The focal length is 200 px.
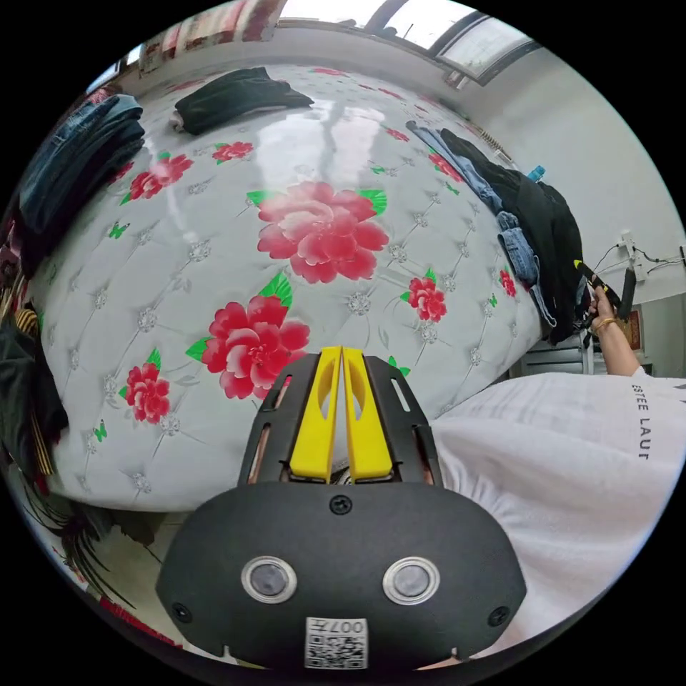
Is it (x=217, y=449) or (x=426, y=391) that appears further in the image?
(x=426, y=391)

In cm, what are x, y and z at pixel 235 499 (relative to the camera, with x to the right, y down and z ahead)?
(-3.2, 4.4, 4.4)

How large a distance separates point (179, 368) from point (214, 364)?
0.049 m

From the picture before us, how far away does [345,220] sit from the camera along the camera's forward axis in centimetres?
27.6

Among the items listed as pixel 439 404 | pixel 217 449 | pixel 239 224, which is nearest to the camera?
pixel 217 449

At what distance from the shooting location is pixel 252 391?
0.217 meters

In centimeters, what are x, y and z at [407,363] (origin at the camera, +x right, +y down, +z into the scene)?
(8.8, 2.0, 27.7)

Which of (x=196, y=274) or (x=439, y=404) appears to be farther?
(x=439, y=404)

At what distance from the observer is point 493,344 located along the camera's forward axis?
354mm

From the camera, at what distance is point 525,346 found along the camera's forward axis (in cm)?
41.8

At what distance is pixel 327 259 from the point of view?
261 mm

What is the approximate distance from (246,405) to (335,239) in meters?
0.253

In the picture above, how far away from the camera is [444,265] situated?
0.329 meters

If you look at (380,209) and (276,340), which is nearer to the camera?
(276,340)

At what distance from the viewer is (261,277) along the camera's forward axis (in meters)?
0.232

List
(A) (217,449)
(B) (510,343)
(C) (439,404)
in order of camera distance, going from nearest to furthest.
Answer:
(A) (217,449)
(C) (439,404)
(B) (510,343)

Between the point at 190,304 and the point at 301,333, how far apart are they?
0.149m

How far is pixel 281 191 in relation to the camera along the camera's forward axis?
252 millimetres

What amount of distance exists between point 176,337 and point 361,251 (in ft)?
0.913

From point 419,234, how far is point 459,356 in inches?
9.06

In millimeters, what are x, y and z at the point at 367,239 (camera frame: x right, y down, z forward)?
(34, -169, 283)

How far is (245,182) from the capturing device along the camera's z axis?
23.6 centimetres

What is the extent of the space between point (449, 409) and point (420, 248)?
0.279 meters
